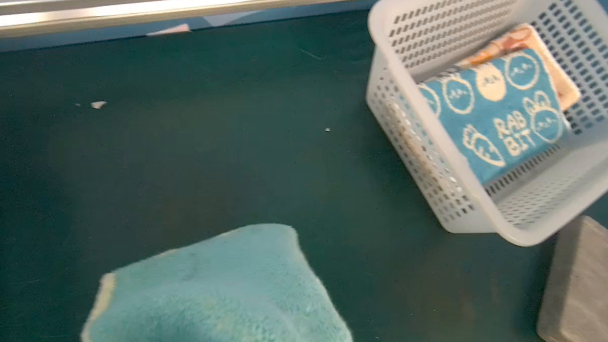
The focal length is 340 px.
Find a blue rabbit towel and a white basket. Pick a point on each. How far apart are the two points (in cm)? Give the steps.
Blue rabbit towel: at (494, 103), depth ≈ 42.0 cm
White basket: at (439, 20), depth ≈ 39.5 cm
Offset in the image plane ≈ 11.3 cm
Depth offset = 42.0 - 39.5 = 2.5 cm
Straight-line distance = sqrt(offset in the image plane^2 + depth offset^2) = sqrt(11.3^2 + 2.5^2) = 11.6 cm
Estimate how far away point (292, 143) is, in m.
0.380
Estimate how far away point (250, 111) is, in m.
0.377
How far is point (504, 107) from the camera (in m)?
0.424
